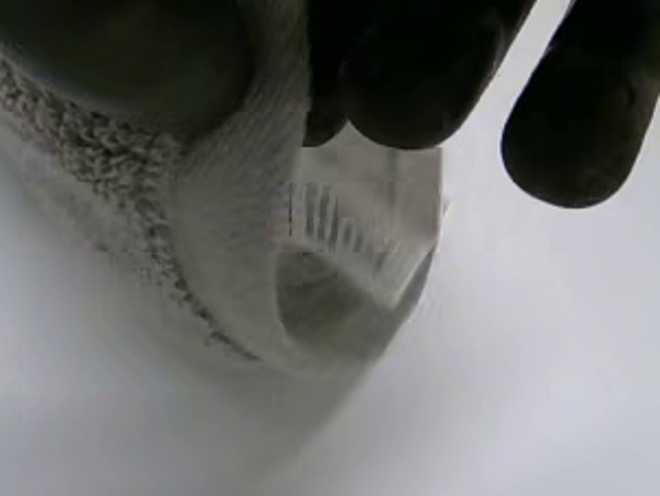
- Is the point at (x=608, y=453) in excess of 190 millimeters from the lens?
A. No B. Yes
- B. Yes
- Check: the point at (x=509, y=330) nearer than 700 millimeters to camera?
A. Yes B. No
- A. Yes
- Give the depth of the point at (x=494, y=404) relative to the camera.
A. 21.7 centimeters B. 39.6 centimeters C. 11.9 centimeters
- B. 39.6 centimeters
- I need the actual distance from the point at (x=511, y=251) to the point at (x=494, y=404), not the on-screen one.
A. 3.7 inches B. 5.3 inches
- A. 3.7 inches
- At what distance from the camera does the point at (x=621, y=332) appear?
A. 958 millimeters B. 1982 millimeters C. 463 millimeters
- C. 463 millimeters
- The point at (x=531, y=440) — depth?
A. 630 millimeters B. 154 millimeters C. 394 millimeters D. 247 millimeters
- C. 394 millimeters
